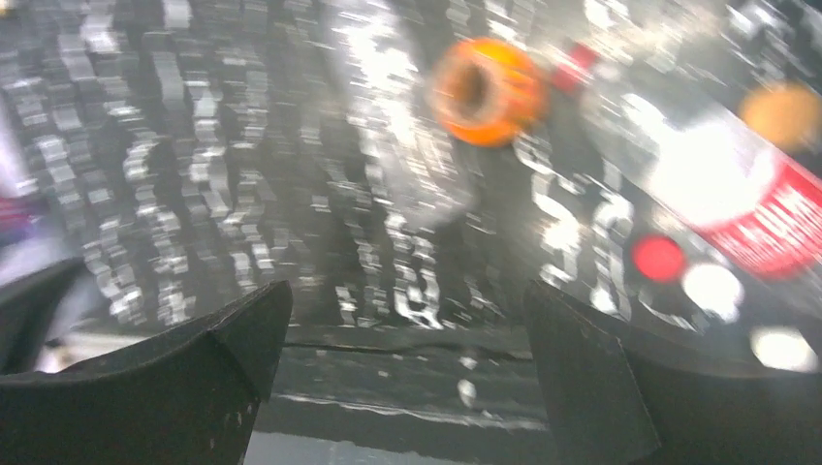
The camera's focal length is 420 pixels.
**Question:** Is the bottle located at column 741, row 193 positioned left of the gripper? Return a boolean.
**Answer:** False

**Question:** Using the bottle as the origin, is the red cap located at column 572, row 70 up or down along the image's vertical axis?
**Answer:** Up

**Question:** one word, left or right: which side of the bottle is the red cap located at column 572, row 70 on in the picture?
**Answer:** Left

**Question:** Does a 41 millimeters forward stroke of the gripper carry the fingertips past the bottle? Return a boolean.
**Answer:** False

